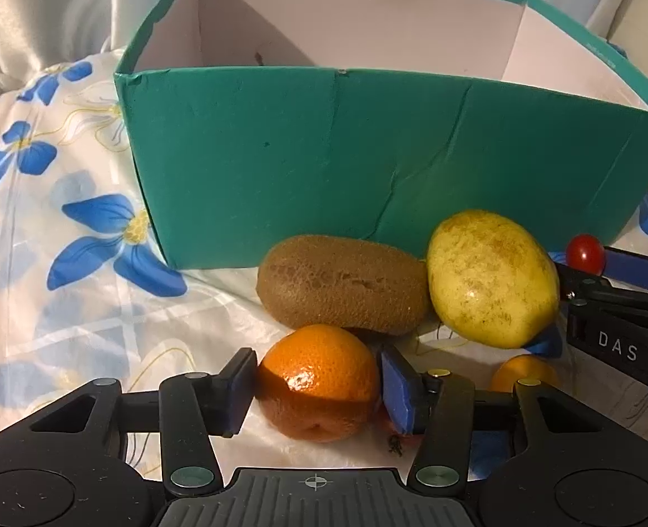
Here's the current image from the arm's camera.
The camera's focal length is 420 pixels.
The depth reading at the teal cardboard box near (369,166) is 6.3 in.
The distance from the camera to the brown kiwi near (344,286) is 6.6 in.
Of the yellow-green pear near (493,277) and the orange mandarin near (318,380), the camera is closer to the orange mandarin.
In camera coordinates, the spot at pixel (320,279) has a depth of 6.6 in.
